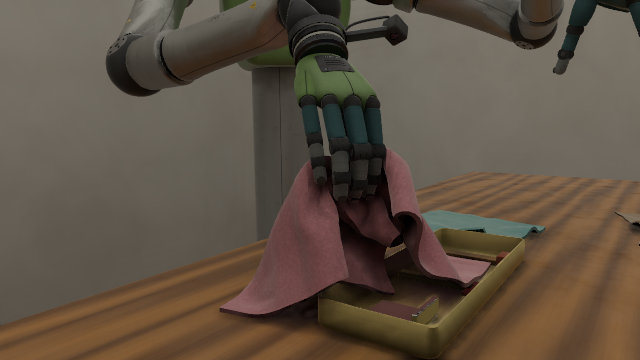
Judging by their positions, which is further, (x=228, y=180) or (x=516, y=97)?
(x=228, y=180)

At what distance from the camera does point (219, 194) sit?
7.489ft

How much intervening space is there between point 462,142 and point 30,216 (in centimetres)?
171.2

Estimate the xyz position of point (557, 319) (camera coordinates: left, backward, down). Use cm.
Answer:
(-21.2, -41.2, 12.4)

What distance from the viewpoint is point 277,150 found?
103.7 cm

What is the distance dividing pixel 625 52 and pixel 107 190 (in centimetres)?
199.8

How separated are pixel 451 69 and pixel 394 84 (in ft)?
0.921

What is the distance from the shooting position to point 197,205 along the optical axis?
7.137 ft

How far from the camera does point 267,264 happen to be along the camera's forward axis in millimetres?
454

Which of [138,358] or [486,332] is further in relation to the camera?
[486,332]

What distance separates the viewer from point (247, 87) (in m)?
2.388

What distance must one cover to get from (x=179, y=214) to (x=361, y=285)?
1.791 metres

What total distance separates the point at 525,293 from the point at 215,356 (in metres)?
0.314

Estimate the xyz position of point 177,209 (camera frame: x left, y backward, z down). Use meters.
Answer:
(0.641, -2.084, 0.133)

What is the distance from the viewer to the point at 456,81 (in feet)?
6.665

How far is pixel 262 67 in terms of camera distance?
102.1cm

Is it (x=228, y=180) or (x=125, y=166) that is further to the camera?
(x=228, y=180)

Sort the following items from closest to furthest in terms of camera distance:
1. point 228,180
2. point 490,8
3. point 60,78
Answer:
point 490,8 → point 60,78 → point 228,180

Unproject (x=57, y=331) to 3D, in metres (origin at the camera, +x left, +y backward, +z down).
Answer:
(0.227, -0.400, 0.131)

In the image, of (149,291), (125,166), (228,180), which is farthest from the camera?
(228,180)

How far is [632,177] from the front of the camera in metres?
1.699

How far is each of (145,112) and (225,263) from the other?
1517 millimetres

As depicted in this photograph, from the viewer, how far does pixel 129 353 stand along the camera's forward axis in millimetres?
361
